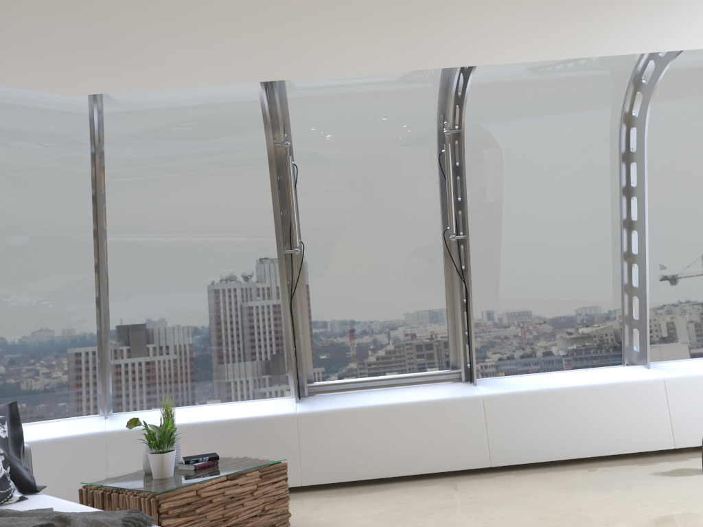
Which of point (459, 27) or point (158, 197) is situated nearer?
point (459, 27)

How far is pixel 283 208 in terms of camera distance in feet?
17.2

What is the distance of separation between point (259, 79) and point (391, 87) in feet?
4.33

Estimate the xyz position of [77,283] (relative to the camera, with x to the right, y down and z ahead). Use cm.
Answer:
(-233, 17, 518)

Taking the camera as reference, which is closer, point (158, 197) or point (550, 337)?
point (158, 197)

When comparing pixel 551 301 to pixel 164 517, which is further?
pixel 551 301

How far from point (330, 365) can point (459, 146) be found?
2.22m

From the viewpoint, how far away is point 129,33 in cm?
334

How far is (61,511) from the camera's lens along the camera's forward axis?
2.87m

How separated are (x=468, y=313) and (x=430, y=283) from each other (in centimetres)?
44

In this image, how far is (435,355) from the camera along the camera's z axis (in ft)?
18.1

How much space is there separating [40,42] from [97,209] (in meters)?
1.79

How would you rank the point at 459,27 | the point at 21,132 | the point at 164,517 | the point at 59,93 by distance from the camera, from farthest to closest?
1. the point at 21,132
2. the point at 59,93
3. the point at 459,27
4. the point at 164,517

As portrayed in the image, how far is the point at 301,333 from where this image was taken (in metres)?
5.20

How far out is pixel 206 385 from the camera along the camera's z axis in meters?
5.45

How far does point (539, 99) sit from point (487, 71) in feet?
1.90

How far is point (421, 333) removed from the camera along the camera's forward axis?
5493mm

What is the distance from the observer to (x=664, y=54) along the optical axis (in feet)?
16.0

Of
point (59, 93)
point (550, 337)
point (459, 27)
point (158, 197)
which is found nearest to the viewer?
point (459, 27)

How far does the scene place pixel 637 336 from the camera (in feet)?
18.3

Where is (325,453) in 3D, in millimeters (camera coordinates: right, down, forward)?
(-214, 1538, 4933)

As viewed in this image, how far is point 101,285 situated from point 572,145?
13.8 ft

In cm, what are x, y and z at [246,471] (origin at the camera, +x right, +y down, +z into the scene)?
(-65, 129, 377)
